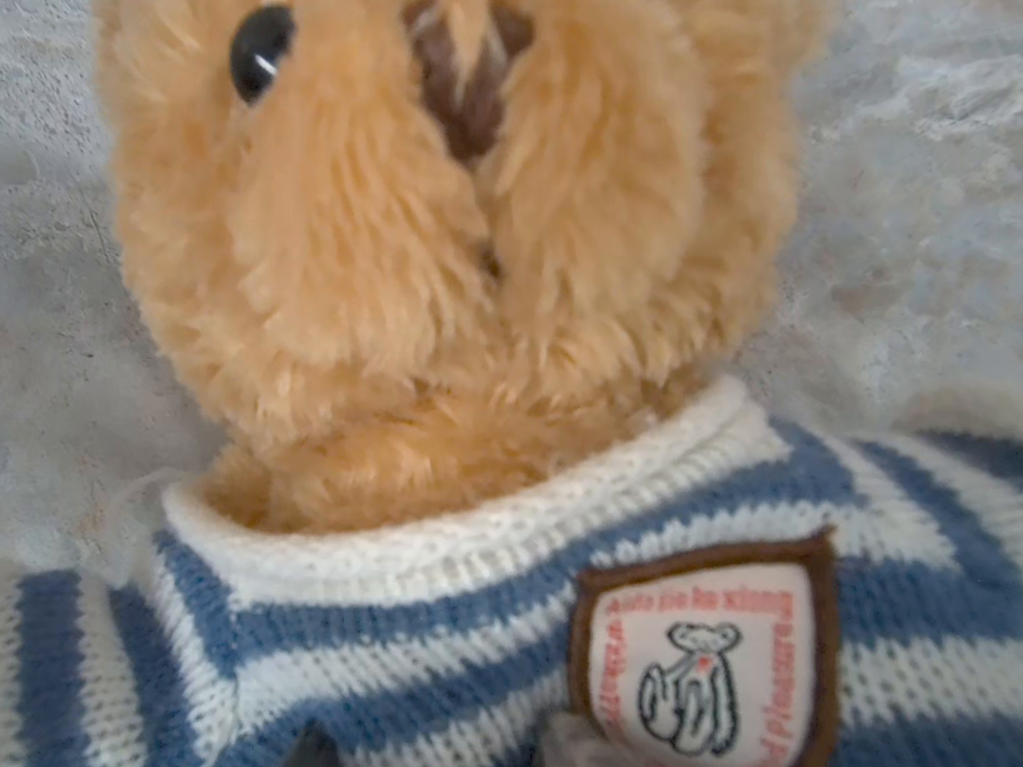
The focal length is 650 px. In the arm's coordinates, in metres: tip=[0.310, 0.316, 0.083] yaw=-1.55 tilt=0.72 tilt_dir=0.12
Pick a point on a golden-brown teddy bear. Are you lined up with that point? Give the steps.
Golden-brown teddy bear: at (435, 113)
Going straight down, the gripper lands at: (416, 757)
Offset right in the image ≈ 0.006 m
Offset up in the image ≈ 0.076 m
Image right, in the arm's axes = (cos(yaw), sin(yaw)) = (cos(-1.55), sin(-1.55)) = (0.021, -1.000)
Image up, in the arm's axes = (-sin(yaw), cos(yaw)) = (1.000, 0.021)
Move = offset right × image right + offset up × image up = 0.006 × (0.021, -1.000) + 0.076 × (1.000, 0.021) = (0.076, -0.004) m
Target = tip + move = (0.310, 0.316) + (0.076, -0.004) = (0.386, 0.312) m
Distance to move = √(0.076² + (-0.004)²) = 0.076 m
Lined up (within 0.02 m)? 0.076 ≥ 0.02, so no
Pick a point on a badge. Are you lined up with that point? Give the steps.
Badge: at (704, 674)
Going straight down, the gripper lands at: (416, 757)
Offset right in the image ≈ 0.037 m
Offset up in the image ≈ 0.013 m
Image right, in the arm's axes = (cos(yaw), sin(yaw)) = (cos(-1.55), sin(-1.55)) = (0.021, -1.000)
Image up, in the arm's axes = (-sin(yaw), cos(yaw)) = (1.000, 0.021)
Move = offset right × image right + offset up × image up = 0.037 × (0.021, -1.000) + 0.013 × (1.000, 0.021) = (0.014, -0.037) m
Target = tip + move = (0.310, 0.316) + (0.014, -0.037) = (0.324, 0.279) m
Distance to move = √(0.014² + (-0.037)²) = 0.040 m
Lined up (within 0.02 m)? 0.040 ≥ 0.02, so no
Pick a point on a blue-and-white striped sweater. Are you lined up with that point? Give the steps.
Blue-and-white striped sweater: at (435, 632)
Going straight down, the gripper lands at: (416, 757)
Offset right in the image ≈ 0.004 m
Offset up in the image ≈ 0.018 m
Image right, in the arm's axes = (cos(yaw), sin(yaw)) = (cos(-1.55), sin(-1.55)) = (0.021, -1.000)
Image up, in the arm's axes = (-sin(yaw), cos(yaw)) = (1.000, 0.021)
Move = offset right × image right + offset up × image up = 0.004 × (0.021, -1.000) + 0.018 × (1.000, 0.021) = (0.018, -0.004) m
Target = tip + move = (0.310, 0.316) + (0.018, -0.004) = (0.328, 0.312) m
Distance to move = √(0.018² + (-0.004)²) = 0.018 m
Lined up (within 0.02 m)? 0.018 < 0.02, so yes
